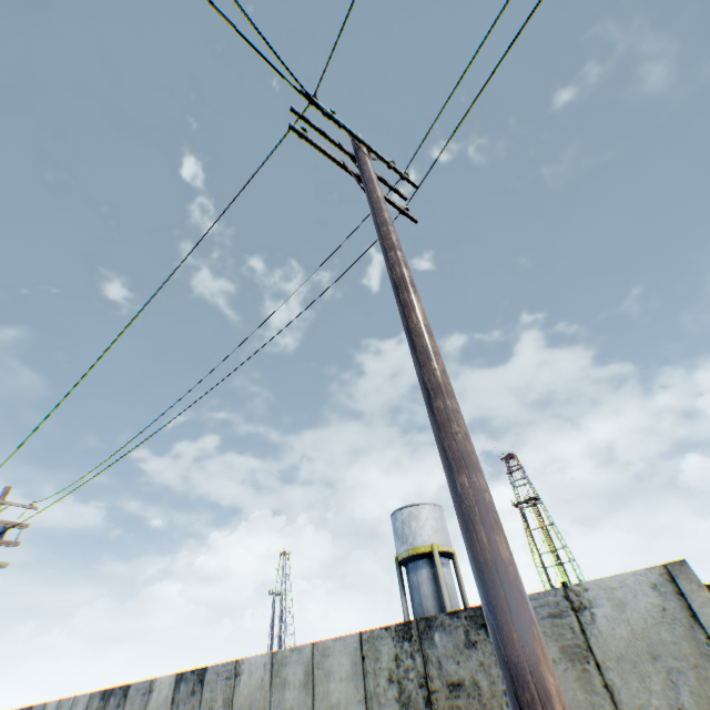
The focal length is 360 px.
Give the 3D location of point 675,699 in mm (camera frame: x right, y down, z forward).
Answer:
(3446, 3709, 3822)

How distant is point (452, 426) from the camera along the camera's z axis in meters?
2.16

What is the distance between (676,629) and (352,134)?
7.68 meters

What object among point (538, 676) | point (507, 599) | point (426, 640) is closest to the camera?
point (538, 676)

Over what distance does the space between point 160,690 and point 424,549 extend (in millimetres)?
18715

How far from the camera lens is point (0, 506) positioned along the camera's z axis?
13172 mm

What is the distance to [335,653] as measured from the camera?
21.4 ft

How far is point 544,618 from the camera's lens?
4848 millimetres

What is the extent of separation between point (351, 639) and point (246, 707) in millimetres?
2998

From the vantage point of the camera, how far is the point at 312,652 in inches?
270

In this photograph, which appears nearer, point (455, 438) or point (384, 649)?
point (455, 438)

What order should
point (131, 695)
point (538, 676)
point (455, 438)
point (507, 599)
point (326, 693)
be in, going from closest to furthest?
1. point (538, 676)
2. point (507, 599)
3. point (455, 438)
4. point (326, 693)
5. point (131, 695)

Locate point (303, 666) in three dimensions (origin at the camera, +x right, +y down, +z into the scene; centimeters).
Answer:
(-99, 599, 684)

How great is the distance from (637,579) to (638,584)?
0.15ft

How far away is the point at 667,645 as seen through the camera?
4035 millimetres

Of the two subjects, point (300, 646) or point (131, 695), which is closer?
point (300, 646)

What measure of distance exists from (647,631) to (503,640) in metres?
4.40

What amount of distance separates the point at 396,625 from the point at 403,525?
70.8 ft

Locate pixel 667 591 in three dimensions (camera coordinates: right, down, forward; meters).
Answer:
(3.72, 2.82, 4.23)

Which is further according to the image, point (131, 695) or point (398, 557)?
point (398, 557)

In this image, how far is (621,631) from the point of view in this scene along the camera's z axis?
432 centimetres

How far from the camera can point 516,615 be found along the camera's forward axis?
4.99 feet

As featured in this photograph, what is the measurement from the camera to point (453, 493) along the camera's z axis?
1.96 metres
